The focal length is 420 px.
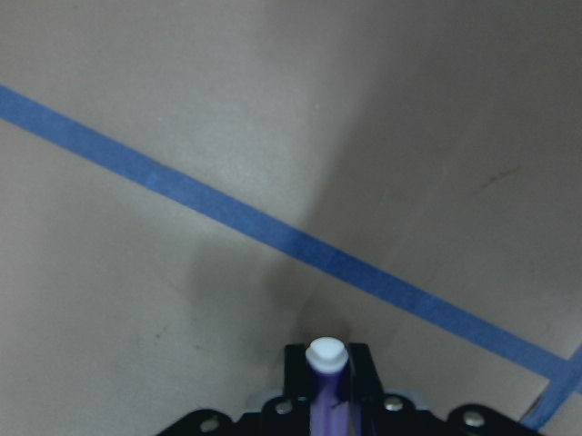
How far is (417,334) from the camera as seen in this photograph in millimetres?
156

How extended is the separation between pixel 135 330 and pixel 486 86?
146 mm

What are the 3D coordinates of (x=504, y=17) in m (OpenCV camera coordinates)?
(0.062, -0.059, 0.123)

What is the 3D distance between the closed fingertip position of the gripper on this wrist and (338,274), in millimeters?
40

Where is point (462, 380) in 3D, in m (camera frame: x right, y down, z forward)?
(0.065, 0.062, 0.162)

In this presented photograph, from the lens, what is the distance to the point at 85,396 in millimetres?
167

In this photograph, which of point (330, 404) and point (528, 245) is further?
point (528, 245)

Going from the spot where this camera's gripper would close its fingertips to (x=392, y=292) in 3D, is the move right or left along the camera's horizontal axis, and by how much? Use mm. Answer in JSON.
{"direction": "right", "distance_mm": 23}

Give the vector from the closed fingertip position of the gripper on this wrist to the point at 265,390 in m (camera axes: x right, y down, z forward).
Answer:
(-0.024, 0.009, 0.004)

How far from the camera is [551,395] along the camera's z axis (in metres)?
0.164

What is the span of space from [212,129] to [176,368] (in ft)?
0.303

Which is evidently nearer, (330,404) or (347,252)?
(330,404)

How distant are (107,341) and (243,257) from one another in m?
0.063

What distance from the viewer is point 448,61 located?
127 mm

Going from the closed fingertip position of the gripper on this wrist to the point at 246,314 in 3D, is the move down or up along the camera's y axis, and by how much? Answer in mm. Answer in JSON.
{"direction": "up", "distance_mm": 23}

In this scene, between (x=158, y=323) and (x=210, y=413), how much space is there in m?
0.056

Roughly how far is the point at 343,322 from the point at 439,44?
99 mm

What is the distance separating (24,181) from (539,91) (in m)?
0.168

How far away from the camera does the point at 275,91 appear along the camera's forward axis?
0.131 meters

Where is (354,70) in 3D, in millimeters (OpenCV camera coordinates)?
(18, -46, 128)

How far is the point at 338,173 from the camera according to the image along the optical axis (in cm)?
13.8

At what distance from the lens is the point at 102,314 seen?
0.155 metres

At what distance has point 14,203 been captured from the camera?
0.142 m

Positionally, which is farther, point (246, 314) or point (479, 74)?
point (246, 314)

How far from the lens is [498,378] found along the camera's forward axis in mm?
162
